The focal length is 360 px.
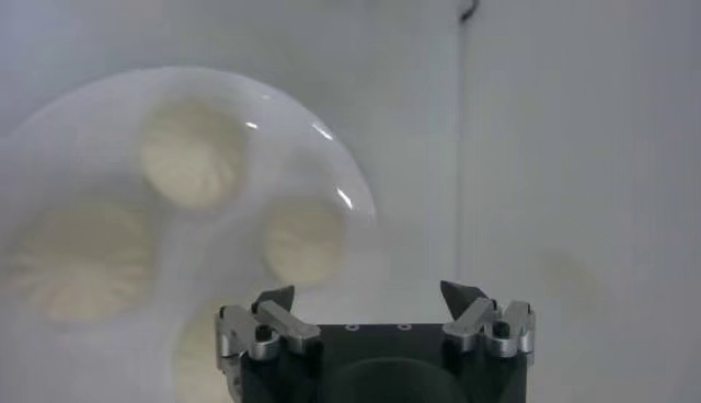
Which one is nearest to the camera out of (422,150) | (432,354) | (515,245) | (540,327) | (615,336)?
(432,354)

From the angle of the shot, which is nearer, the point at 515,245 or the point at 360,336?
the point at 360,336

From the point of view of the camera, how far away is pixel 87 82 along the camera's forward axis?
268mm

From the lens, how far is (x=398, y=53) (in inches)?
18.35

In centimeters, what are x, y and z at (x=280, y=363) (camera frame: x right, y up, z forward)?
(-2.9, -6.2, 14.3)

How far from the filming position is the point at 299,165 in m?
0.351

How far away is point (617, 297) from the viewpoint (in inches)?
13.11

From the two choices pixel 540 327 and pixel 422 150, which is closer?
pixel 540 327

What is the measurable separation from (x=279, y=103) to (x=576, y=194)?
31.7cm

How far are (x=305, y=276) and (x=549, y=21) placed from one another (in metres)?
0.421

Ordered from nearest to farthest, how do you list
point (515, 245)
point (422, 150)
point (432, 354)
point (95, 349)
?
point (432, 354)
point (95, 349)
point (515, 245)
point (422, 150)

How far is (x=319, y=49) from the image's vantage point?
396mm

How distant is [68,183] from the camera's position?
0.247 m

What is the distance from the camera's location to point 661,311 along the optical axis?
306mm

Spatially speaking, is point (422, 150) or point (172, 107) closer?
point (172, 107)

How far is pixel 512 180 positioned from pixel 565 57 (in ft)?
0.497

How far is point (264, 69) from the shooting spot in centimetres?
35.4

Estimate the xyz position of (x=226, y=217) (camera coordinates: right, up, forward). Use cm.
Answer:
(-11.0, -1.0, 31.1)

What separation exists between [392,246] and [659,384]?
0.866 ft

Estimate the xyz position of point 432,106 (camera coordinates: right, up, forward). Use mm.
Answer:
(105, 135, 494)

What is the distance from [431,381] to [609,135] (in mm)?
355

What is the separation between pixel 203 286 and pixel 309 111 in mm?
201

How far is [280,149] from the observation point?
1.119 feet
